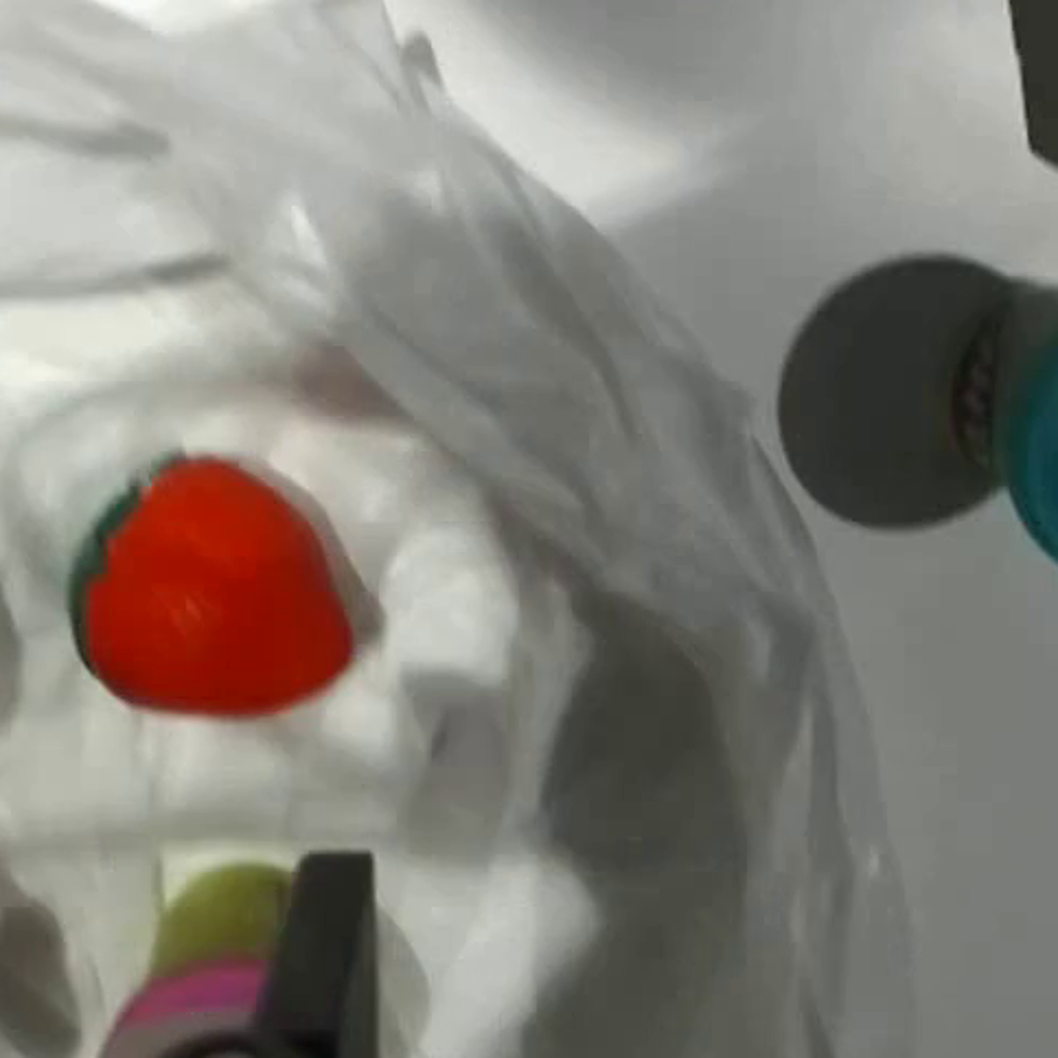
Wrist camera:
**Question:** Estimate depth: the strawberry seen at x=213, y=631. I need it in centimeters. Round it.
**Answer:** It's roughly 27cm from the lens.

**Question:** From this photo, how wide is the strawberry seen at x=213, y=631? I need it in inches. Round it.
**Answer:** roughly 2in

